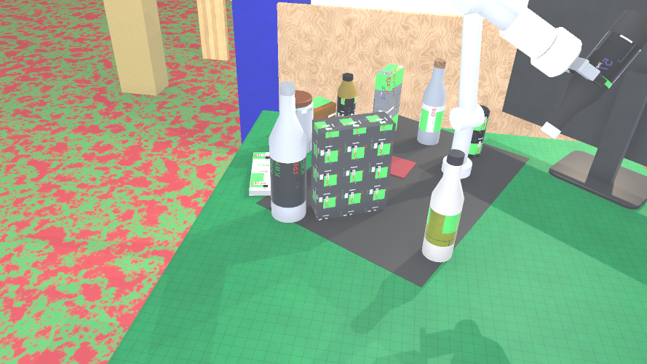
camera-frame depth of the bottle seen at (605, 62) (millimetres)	842
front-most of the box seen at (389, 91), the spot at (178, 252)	spot at (178, 252)
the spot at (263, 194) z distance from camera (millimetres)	1184
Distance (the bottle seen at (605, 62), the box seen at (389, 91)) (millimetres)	571
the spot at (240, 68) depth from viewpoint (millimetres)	2601
